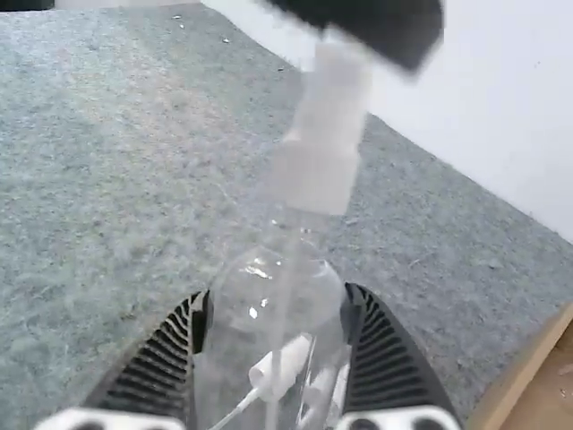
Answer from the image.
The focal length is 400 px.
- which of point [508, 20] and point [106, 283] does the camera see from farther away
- Point [508, 20].
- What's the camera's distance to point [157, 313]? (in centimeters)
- 22.8 cm.
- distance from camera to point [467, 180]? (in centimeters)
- 38.9 cm.
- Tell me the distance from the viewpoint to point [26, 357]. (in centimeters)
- 20.0 cm.
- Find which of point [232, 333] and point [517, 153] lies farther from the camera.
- Point [517, 153].
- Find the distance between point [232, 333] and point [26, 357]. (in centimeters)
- 13.6 cm.
